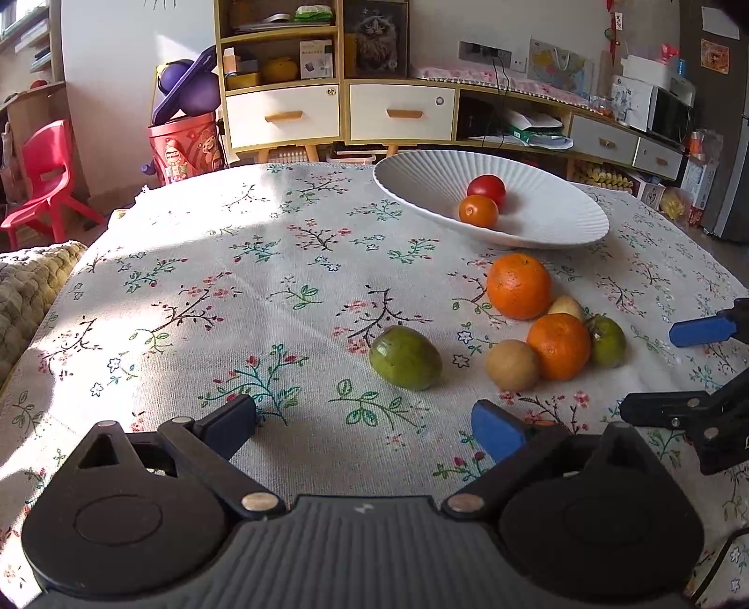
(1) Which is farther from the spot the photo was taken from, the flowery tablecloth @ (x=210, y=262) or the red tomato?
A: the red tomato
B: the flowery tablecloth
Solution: A
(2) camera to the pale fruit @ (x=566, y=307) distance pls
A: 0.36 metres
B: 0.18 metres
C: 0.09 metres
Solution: B
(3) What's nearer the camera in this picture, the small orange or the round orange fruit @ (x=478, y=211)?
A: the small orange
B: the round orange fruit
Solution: A
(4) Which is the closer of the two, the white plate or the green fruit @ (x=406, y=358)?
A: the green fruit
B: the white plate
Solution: A
